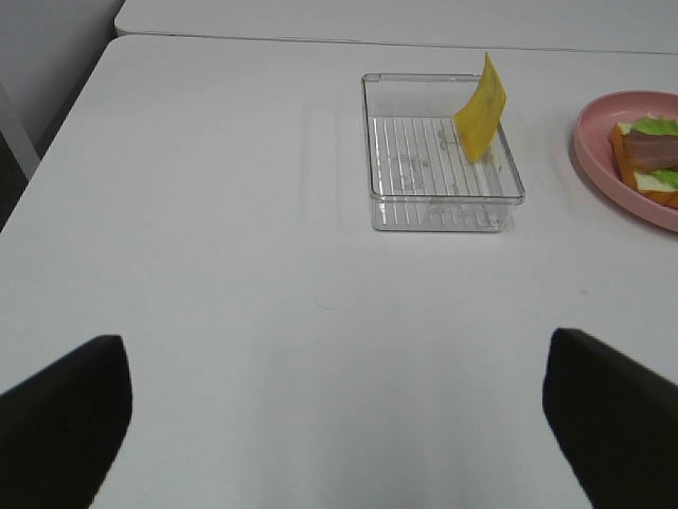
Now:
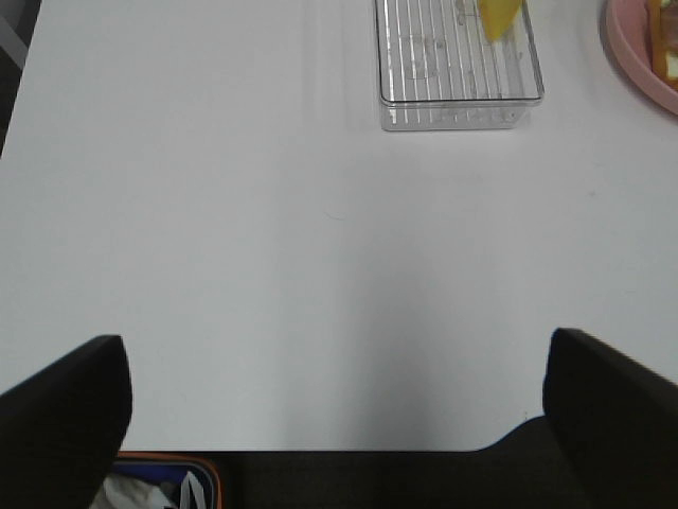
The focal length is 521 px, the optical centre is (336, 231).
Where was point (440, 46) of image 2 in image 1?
[425, 164]
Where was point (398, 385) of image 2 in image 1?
[392, 486]
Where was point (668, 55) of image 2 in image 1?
[636, 173]
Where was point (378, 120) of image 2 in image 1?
[369, 220]
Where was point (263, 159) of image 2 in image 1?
[255, 251]
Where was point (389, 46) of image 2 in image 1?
[379, 162]
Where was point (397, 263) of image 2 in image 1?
[389, 352]
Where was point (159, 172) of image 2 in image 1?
[150, 260]
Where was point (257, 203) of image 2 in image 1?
[246, 290]
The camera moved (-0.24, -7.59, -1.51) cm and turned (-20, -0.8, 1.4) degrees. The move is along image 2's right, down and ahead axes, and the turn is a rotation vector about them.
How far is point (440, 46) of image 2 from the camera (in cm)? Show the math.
Match in image 1: (425, 164)
Lens distortion: small
Corrected for the turn = (425, 164) rotated by (20, 0.8, -1.4) degrees = (439, -41)
Parallax in y = -41 - 46 = -87 px
Pixels from centre = -41 - 231 = -272 px
Depth = (focal length * move down - pixels from centre * move ahead) / parallax = (521 * (-7.59) - (-272) * (-1.51)) / (-87) = (-3954.39 - 410.72) / (-87) = -4365.11 / (-87) = 50.2 cm
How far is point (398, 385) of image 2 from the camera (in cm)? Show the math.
Match in image 1: (392, 486)
Lens distortion: small
Corrected for the turn = (392, 486) rotated by (20, 0.8, -1.4) degrees = (397, 285)
Parallax in y = 285 - 385 = -100 px
Pixels from centre = 285 - 231 = 54 px
Depth = (focal length * move down - pixels from centre * move ahead) / parallax = (521 * (-7.59) - 54 * (-1.51)) / (-100) = (-3954.39 - (-81.54)) / (-100) = -3872.85 / (-100) = 38.7 cm
